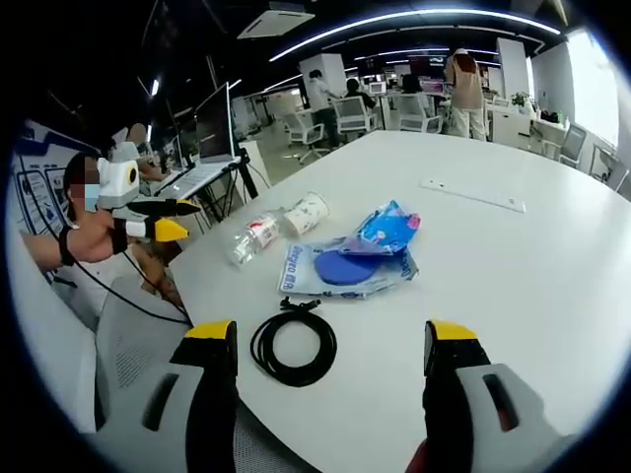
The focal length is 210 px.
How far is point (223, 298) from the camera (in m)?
0.332
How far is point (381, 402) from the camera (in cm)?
15.9
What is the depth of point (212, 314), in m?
0.303
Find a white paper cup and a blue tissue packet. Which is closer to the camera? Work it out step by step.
White paper cup: pixel (310, 211), depth ≈ 40.4 cm
Blue tissue packet: pixel (388, 229), depth ≈ 33.7 cm
Compare the depths: 33.7 < 40.4
Closer to the camera: blue tissue packet
